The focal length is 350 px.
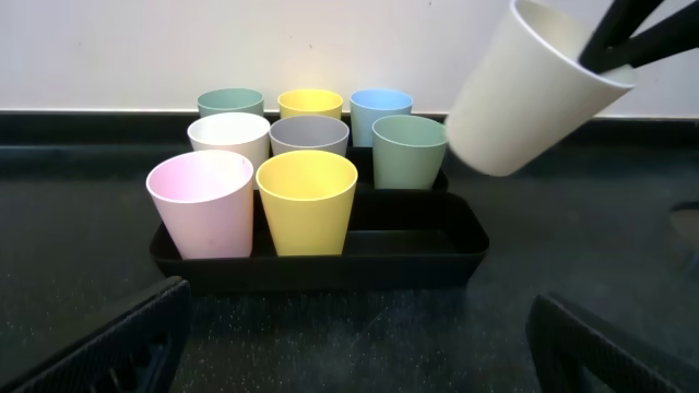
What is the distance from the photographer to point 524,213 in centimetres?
40.9

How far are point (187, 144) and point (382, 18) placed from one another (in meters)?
0.327

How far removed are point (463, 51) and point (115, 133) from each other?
51.0cm

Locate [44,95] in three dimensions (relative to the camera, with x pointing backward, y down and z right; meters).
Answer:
(-0.499, -0.145, -0.426)

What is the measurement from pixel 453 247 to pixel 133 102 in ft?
1.586

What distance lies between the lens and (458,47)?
0.493 meters

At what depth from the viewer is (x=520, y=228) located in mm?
383

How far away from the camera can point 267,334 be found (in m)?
0.259

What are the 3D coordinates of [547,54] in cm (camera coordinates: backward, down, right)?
(-15.9, -6.5, 9.3)

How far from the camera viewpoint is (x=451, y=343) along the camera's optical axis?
0.853 feet

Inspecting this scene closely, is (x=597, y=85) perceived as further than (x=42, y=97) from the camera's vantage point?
No

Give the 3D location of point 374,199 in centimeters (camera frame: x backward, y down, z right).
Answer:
(-34.1, 0.2, 3.0)

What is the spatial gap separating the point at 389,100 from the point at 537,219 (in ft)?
0.769

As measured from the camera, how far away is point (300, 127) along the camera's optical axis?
0.380 m

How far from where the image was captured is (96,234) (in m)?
0.345

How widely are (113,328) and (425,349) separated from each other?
0.228 metres

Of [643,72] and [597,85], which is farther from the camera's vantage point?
[643,72]

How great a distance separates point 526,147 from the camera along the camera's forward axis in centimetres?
20.9

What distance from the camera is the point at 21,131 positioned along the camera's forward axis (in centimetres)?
49.1

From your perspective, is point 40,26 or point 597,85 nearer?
point 597,85

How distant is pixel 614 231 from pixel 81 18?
2.276 feet

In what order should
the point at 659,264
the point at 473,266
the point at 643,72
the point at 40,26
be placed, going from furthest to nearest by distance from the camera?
the point at 643,72
the point at 40,26
the point at 659,264
the point at 473,266

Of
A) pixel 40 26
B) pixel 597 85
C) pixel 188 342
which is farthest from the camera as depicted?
pixel 40 26
